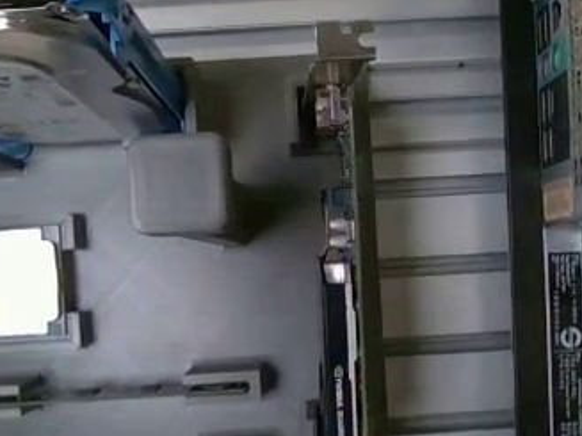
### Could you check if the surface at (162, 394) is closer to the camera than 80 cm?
yep

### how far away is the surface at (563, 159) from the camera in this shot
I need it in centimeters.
29.6

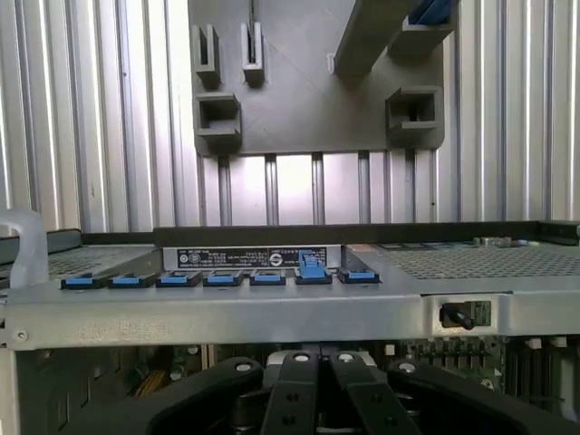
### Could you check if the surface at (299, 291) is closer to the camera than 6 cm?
nope

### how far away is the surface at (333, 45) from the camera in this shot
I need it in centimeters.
28.7

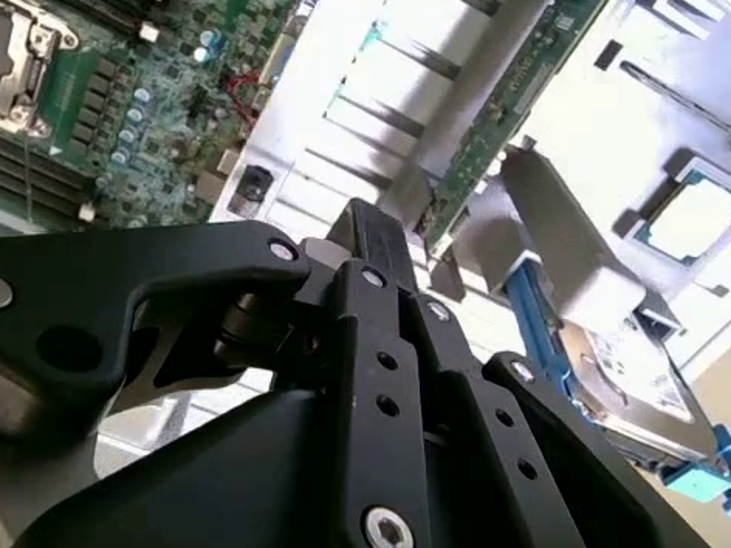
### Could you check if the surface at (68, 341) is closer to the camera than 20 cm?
yep

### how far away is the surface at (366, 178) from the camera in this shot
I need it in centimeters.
38.3

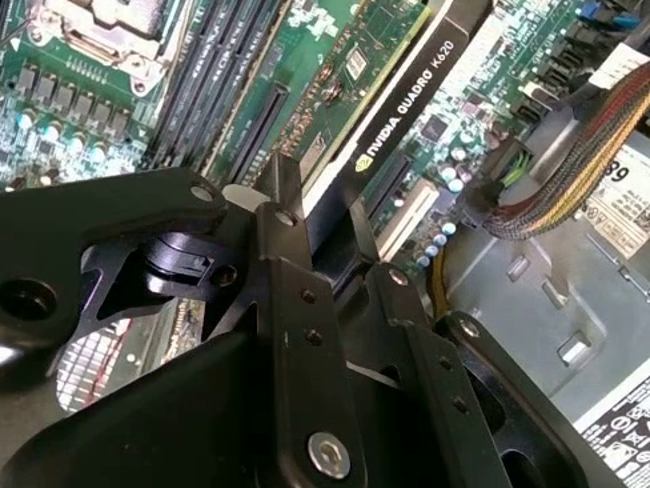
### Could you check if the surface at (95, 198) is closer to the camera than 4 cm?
nope

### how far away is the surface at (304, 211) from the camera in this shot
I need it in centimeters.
12.1

